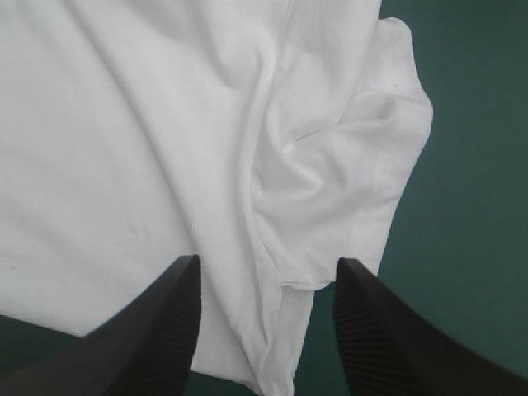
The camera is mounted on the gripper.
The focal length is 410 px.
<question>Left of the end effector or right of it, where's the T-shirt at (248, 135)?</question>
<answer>left</answer>
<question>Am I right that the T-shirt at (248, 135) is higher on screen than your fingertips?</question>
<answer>yes</answer>
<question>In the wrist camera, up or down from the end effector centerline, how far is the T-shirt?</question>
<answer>up 0.6 centimeters</answer>
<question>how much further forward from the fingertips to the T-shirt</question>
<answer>about 15.3 centimeters</answer>
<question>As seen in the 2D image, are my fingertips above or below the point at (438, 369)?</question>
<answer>above</answer>
